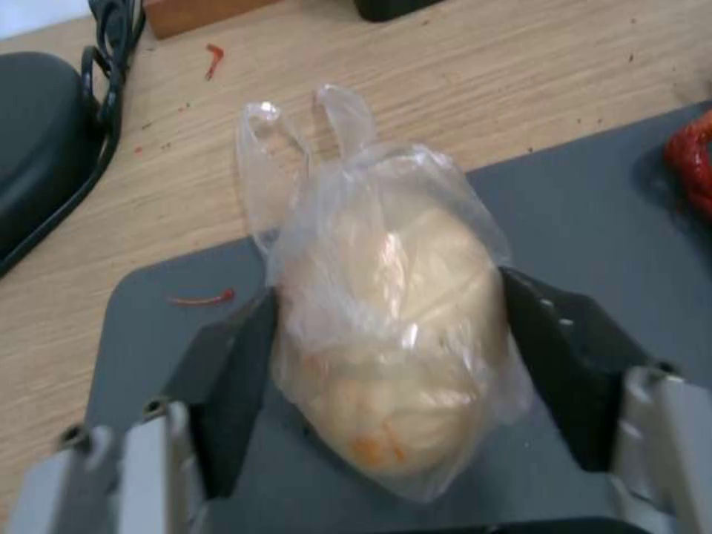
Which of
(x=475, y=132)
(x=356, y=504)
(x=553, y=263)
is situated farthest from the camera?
(x=475, y=132)

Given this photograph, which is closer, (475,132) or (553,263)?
(553,263)

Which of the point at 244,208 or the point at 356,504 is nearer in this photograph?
the point at 356,504

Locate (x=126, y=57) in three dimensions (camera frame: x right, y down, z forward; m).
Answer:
(-0.164, -0.115, 0.260)

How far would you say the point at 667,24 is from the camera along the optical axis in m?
0.219

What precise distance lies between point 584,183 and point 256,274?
16.6 cm

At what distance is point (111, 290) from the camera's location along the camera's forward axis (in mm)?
194

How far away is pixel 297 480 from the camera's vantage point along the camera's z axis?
13.7 centimetres

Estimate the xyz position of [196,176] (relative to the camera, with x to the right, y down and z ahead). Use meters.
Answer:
(-0.097, -0.043, 0.222)

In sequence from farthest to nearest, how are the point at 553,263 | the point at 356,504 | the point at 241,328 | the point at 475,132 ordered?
the point at 475,132, the point at 553,263, the point at 356,504, the point at 241,328

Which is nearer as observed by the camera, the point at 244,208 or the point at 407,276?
the point at 407,276

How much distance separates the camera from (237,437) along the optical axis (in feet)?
0.329

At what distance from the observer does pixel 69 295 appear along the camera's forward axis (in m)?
0.197

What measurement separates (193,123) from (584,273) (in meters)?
0.241

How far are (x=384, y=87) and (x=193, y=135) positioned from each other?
0.421ft

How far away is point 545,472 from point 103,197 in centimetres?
26.3

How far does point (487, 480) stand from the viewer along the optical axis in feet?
0.422

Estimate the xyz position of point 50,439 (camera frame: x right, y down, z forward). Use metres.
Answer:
(-0.137, 0.058, 0.162)

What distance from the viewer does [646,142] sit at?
0.598ft

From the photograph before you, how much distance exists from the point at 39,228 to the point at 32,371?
0.074 m

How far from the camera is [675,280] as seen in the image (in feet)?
0.490

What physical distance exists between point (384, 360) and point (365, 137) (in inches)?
5.09

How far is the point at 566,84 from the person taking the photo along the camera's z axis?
0.210m
